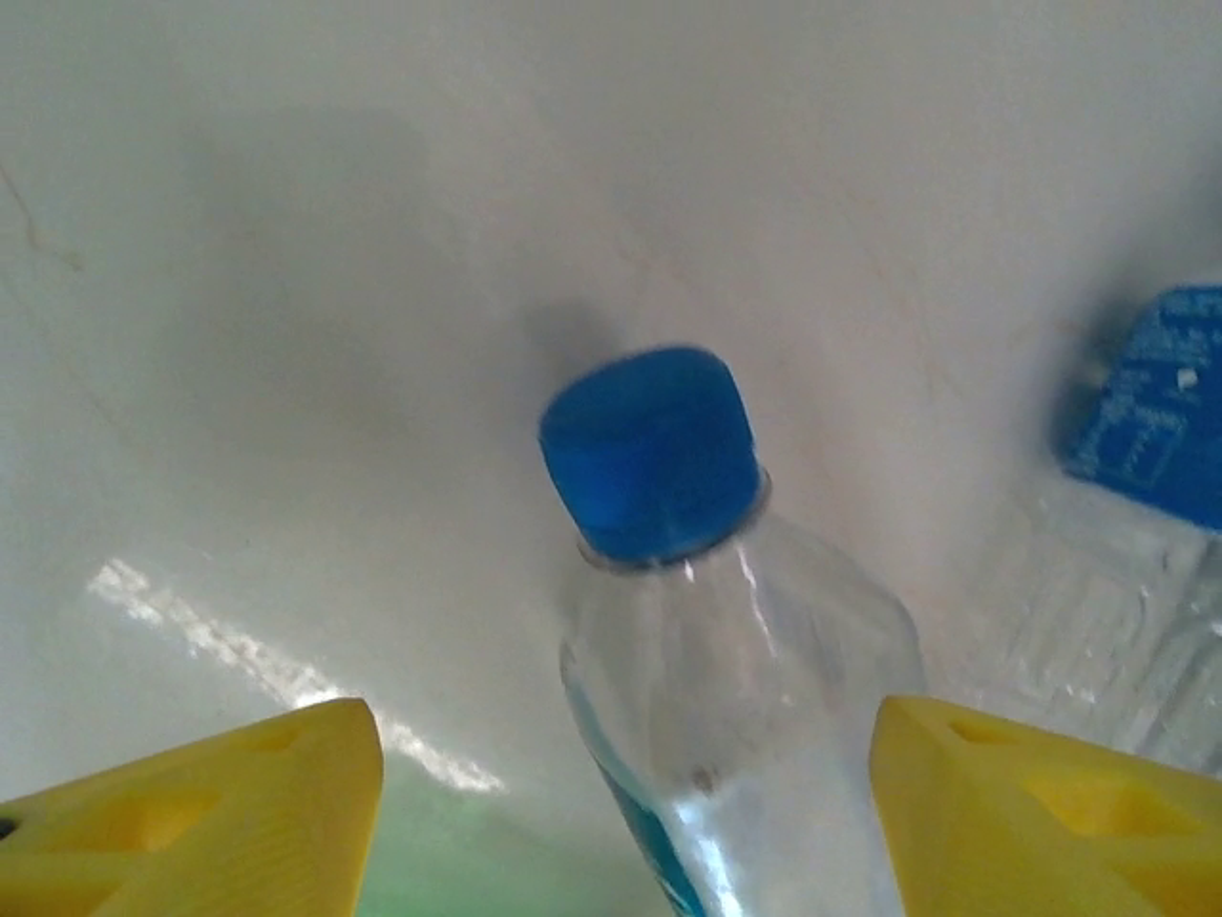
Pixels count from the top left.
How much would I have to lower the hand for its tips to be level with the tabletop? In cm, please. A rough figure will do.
5 cm
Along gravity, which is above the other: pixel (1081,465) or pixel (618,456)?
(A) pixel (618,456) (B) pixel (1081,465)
(A) pixel (618,456)
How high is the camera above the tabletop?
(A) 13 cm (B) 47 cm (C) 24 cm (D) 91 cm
(A) 13 cm
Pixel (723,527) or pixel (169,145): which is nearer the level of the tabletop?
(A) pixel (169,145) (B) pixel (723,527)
(A) pixel (169,145)
